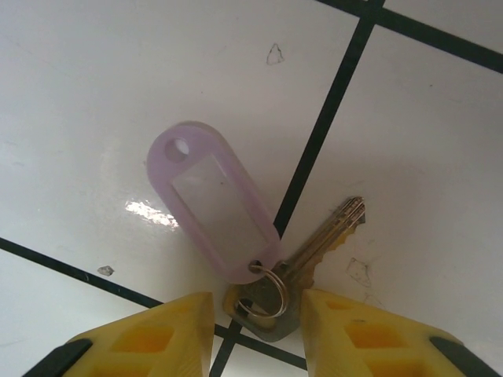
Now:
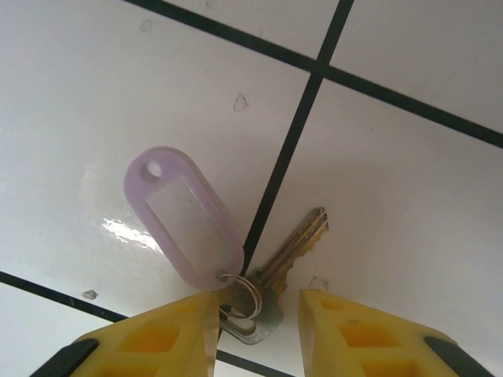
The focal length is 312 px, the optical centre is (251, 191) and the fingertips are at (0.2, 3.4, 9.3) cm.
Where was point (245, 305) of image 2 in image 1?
[268, 300]
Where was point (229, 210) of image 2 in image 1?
[264, 196]
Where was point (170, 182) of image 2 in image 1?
[199, 162]
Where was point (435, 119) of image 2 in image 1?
out of view
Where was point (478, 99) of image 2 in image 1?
out of view
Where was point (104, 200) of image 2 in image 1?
[125, 179]
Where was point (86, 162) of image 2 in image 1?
[107, 136]
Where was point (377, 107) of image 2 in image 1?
[438, 63]
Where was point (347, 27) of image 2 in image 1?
out of view
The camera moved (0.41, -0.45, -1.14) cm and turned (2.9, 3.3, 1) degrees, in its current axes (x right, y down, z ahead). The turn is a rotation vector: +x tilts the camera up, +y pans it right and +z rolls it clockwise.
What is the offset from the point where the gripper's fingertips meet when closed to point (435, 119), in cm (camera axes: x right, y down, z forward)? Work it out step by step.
Same point in image 1: out of view, so can't triangulate
Estimated depth ≈ 9.2 cm
Right of the camera = (x − centre x) × depth / focal length = (435 − 251) × 9.2 / 312 = 5.4 cm
Down from the camera = (y − centre y) × depth / focal length = (119 − 191) × 9.2 / 312 = -2.1 cm
From the fingertips = (right, down, depth) − fingertips = (5.4, -2.1, 9.2) − (0.2, 3.4, 9.3) = (5.2, -5.5, -0.1) cm
Would the fingertips close on that exact spot? no
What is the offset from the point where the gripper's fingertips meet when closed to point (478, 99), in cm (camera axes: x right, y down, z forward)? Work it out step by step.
Same point in image 1: out of view, so can't triangulate
Estimated depth ≈ 9.0 cm
Right of the camera ≈ 6.7 cm
Down from the camera ≈ -2.7 cm
From the fingertips = (right, down, depth) − fingertips = (6.7, -2.7, 9.0) − (0.2, 3.4, 9.3) = (6.5, -6.1, -0.3) cm
Would the fingertips close on that exact spot? no
